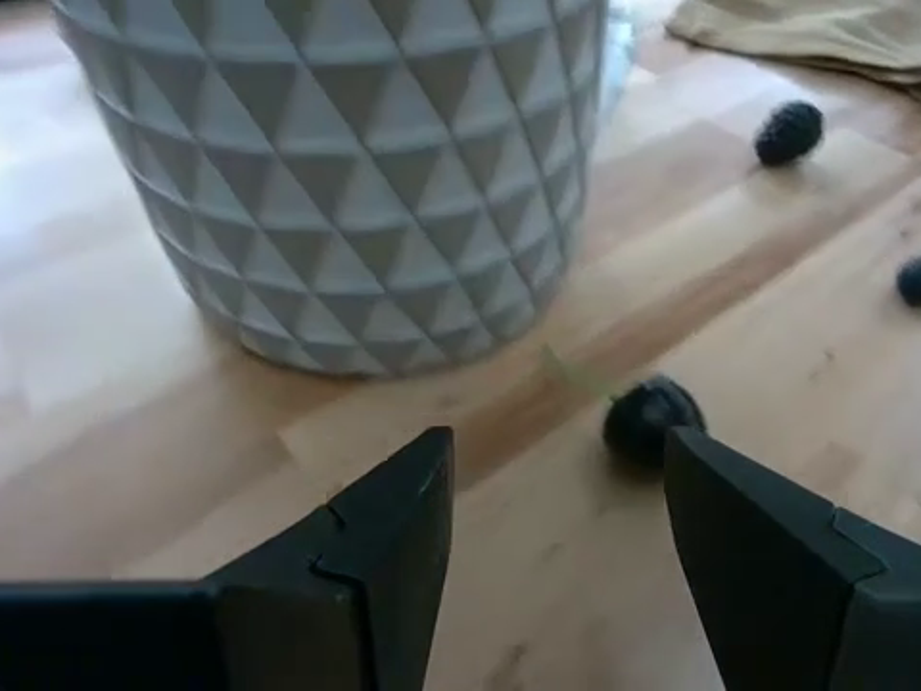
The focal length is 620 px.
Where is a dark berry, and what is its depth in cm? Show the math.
Pixel: (651, 417)
Opposite edges: (615, 452), (687, 392)
Span in the image = sqrt((687 - 615)**2 + (452 - 392)**2) = 94 px
Actual span ~ 2.3 cm
Depth = focal length * actual span / span in the image = 620 * 2.3 / 94 = 15.2 cm
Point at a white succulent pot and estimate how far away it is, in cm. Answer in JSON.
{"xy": [348, 173], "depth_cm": 12.3}
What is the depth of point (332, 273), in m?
0.14
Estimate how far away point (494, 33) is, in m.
0.11
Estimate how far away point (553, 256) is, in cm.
17.5
